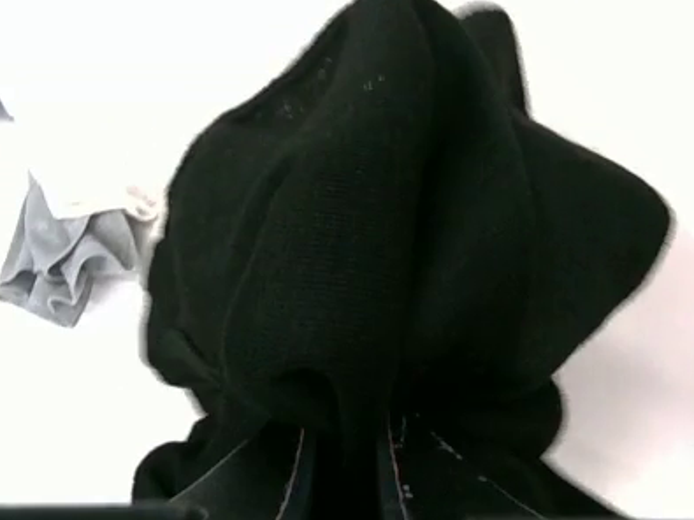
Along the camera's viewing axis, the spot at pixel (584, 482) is 32.4 centimetres out.
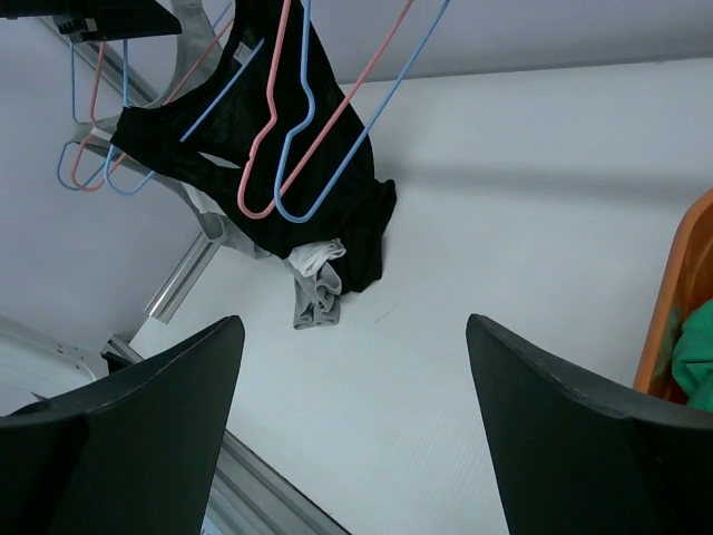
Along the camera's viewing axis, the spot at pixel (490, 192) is 60.1 centimetres out.
